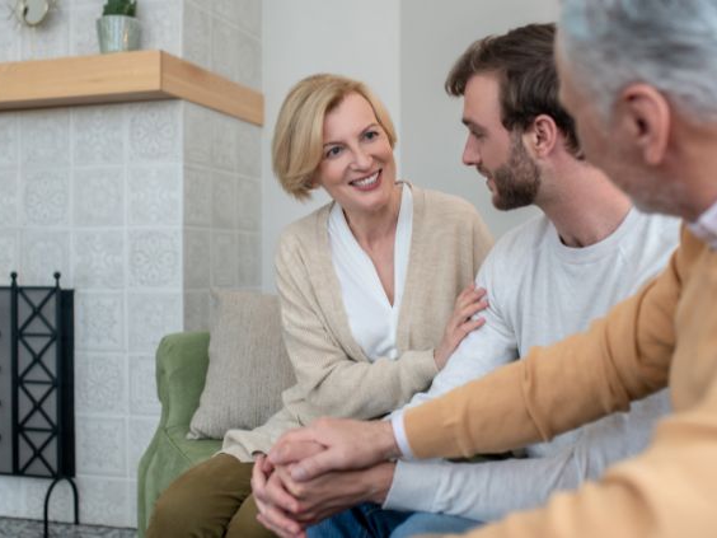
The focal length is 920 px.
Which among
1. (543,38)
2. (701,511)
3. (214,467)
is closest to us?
(701,511)

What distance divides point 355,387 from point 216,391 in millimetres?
554

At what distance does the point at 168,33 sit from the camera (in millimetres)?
2900

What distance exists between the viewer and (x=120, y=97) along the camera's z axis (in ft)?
9.41

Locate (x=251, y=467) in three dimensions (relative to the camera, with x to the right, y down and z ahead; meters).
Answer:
(-0.22, 0.41, 1.92)

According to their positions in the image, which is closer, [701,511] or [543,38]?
[701,511]

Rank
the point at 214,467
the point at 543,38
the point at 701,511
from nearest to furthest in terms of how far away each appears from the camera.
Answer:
1. the point at 701,511
2. the point at 543,38
3. the point at 214,467

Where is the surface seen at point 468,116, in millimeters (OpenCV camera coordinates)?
(179, -248, 1496)

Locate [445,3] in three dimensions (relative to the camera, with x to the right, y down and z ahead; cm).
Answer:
(30, -90, 312)

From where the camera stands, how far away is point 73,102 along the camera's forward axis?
116 inches

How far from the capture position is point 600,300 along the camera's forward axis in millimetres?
1368

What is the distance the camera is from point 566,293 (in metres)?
1.42

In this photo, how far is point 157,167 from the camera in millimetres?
2906

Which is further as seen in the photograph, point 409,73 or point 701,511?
point 409,73

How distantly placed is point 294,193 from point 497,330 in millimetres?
780

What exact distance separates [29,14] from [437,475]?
7.69ft

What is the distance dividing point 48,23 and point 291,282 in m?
1.52

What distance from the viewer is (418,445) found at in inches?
44.0

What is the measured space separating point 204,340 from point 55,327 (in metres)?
0.71

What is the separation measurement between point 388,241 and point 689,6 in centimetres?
140

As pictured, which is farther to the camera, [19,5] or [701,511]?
[19,5]

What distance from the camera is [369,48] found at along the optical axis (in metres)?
3.21

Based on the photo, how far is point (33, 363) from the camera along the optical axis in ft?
9.65
